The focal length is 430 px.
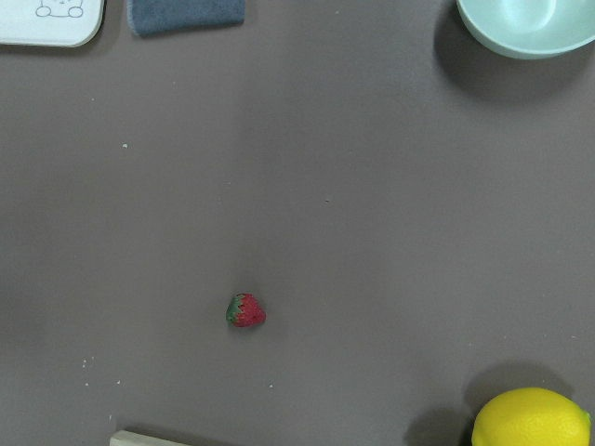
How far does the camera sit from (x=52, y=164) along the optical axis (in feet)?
1.546

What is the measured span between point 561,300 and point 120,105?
1.535 feet

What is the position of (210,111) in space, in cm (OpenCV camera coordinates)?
(-9.0, -11.3, 43.8)

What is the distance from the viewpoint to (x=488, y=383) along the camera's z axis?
15.06 inches

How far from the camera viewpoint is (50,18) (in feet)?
1.540

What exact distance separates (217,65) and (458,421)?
41.1cm

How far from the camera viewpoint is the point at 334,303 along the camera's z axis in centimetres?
41.0

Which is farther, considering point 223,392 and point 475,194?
point 223,392

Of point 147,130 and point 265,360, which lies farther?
point 147,130

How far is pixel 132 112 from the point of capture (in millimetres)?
454

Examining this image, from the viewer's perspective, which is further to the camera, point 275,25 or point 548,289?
point 275,25

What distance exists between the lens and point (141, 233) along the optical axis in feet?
1.475

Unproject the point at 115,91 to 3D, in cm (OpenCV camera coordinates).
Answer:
(-19.5, -13.9, 45.8)

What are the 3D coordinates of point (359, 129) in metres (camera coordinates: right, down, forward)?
(0.058, -0.088, 0.409)

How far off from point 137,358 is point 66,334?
0.087 metres

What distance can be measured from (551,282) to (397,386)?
0.165 m

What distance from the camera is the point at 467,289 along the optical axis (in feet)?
1.272

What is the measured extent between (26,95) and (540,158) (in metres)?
0.534

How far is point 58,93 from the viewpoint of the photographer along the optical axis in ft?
1.547

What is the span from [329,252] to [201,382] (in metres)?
0.186

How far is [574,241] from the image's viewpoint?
372mm

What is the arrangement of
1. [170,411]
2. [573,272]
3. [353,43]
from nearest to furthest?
[573,272]
[353,43]
[170,411]

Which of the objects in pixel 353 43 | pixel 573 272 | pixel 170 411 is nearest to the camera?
pixel 573 272
